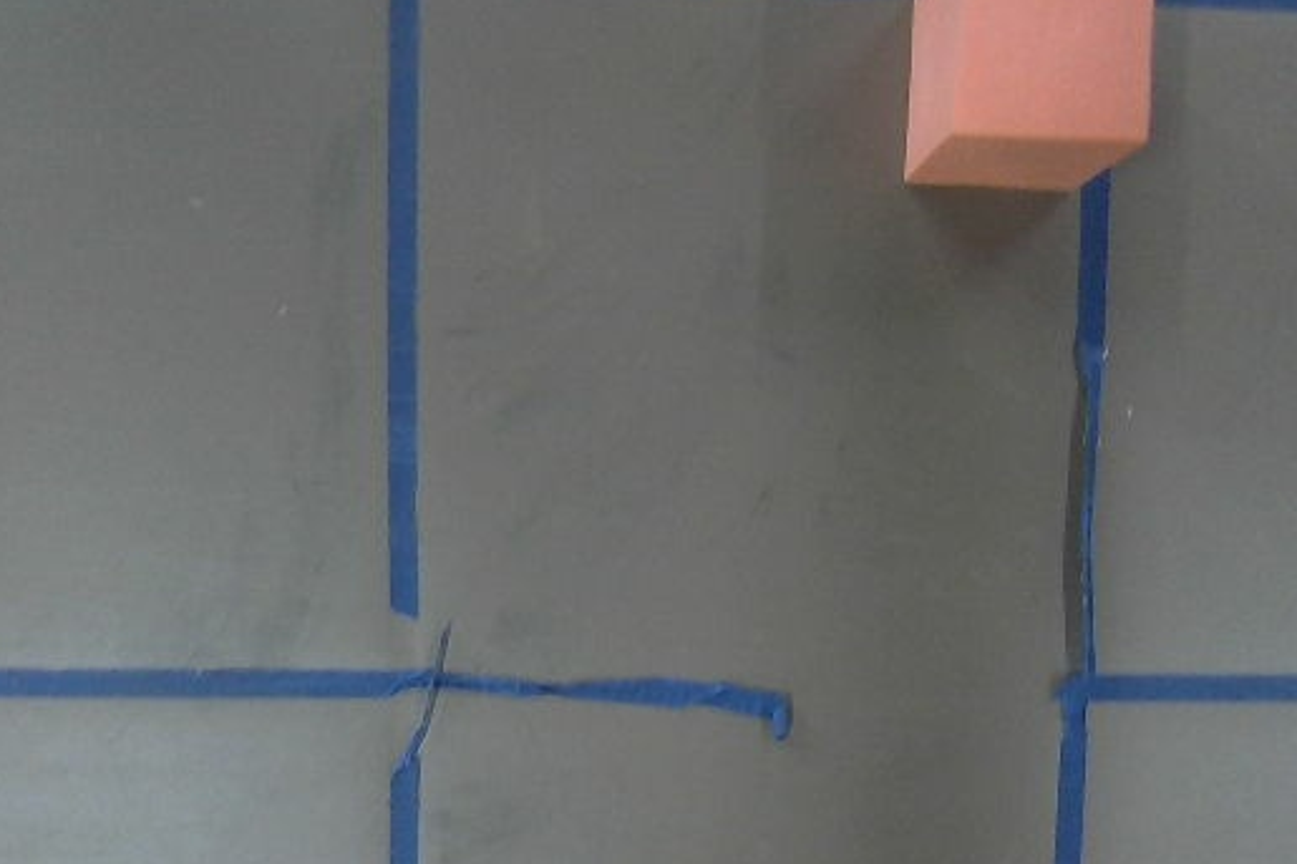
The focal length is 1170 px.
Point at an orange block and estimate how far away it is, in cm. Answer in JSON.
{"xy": [1028, 99], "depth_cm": 34.2}
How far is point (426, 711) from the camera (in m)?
0.408
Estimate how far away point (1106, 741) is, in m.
0.422
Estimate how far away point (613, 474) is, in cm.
40.4
